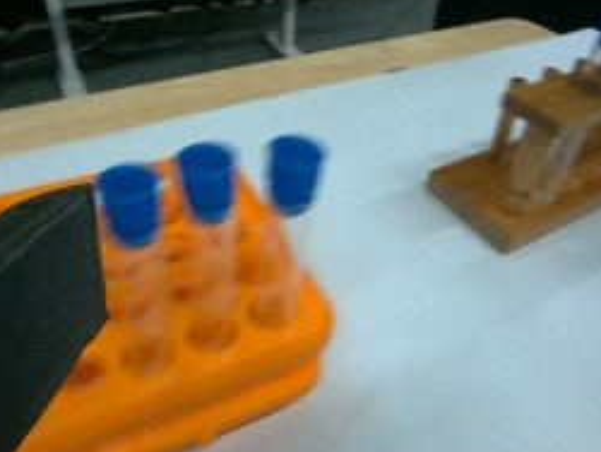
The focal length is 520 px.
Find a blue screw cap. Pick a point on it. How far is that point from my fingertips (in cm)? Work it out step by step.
Where the fingertips would meet: pixel (352, 220), depth ≈ 11.4 cm
Blue screw cap: pixel (128, 181), depth ≈ 13.2 cm
Ahead = object depth − fingertip depth = 13.2 − 11.4 = 1.8 cm
Right of the fingertips ≈ -5.5 cm
Down from the fingertips ≈ -0.9 cm
Distance = √(ahead² + right² + down²) = √(1.8² + (-5.5)² + (-0.9)²) = 5.9 cm
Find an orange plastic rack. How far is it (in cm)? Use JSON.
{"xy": [126, 417], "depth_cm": 16.0}
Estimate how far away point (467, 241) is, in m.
0.297
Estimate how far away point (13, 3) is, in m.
1.905
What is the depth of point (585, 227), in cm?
31.4
